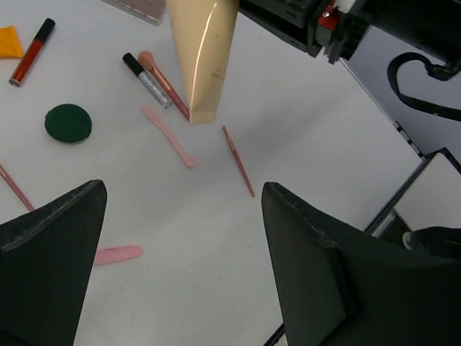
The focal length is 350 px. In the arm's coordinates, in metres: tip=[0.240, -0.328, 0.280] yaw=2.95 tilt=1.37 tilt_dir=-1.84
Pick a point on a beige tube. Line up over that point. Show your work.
Beige tube: at (203, 9)
Spot straight below the gripper: (105, 268)
Error right in the picture: about 0.002 m
Error up in the picture: about 0.089 m
Picture right, in the arm's axes = (cos(yaw), sin(yaw)) = (cos(2.95), sin(2.95)) = (-0.982, 0.190)
Picture up, in the arm's axes = (-sin(yaw), cos(yaw)) = (-0.190, -0.982)
Move = error right * picture right + error up * picture up = 0.002 * (-0.982, 0.190) + 0.089 * (-0.190, -0.982) = (-0.019, -0.087) m
Goal = tip + move = (0.240, -0.328) + (-0.019, -0.087) = (0.221, -0.415) m
Length of the move = sqrt((-0.019)^2 + (-0.087)^2) = 0.089 m
Lined up before moving (within 0.02 m)? 0.089 >= 0.02, so no
